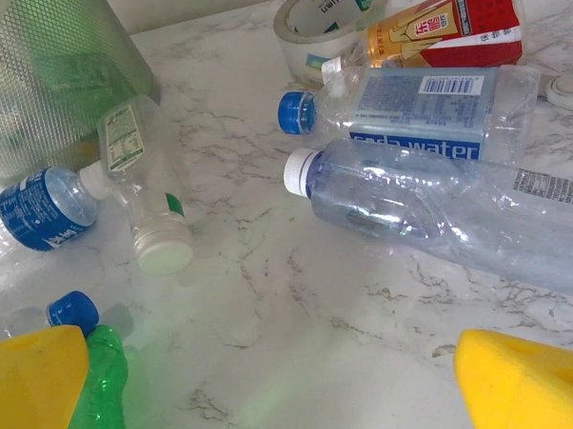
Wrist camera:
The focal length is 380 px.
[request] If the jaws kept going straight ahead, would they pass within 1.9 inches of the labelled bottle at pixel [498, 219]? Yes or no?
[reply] No.
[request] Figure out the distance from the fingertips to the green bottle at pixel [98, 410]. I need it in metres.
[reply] 0.160 metres.
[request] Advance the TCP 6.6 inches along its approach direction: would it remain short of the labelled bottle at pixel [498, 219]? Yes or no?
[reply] No.
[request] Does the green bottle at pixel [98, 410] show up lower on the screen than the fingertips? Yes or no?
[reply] Yes.
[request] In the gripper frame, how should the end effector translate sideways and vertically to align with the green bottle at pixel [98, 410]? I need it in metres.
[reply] 0.093 metres left; 0.113 metres down.
